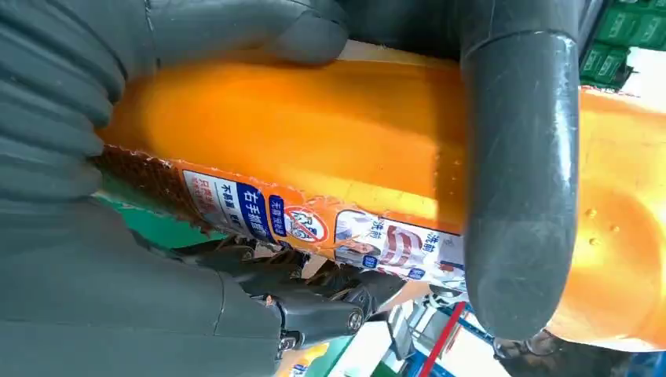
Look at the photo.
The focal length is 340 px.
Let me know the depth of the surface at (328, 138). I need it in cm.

approximately 9.3 cm

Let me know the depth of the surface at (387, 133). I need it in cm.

approximately 8.8 cm

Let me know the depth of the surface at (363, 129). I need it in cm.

approximately 9.0 cm

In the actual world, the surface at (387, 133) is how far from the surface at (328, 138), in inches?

approximately 0.6 in

